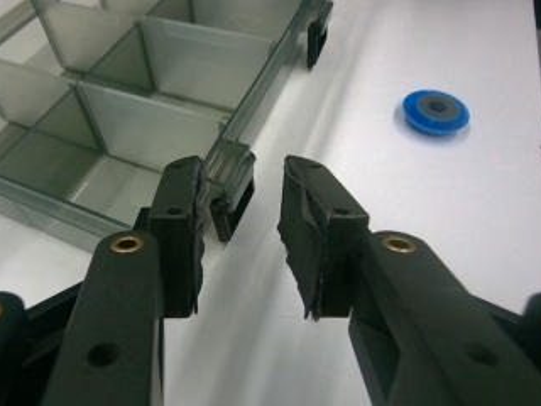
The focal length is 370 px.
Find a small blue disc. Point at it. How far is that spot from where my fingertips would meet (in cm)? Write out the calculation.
Where the fingertips would meet: pixel (234, 187), depth ≈ 10.8 cm
Small blue disc: pixel (435, 114), depth ≈ 16.9 cm
Forward = object depth − fingertip depth = 16.9 − 10.8 = 6.1 cm
Right of the fingertips ≈ 9.6 cm
Down from the fingertips ≈ -3.7 cm
Straight-line distance = √(forward² + right² + down²) = √(6.1² + 9.6² + (-3.7)²) = 12.0 cm
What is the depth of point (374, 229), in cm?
14.4
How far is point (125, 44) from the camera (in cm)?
16.2
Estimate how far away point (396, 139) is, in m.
0.17
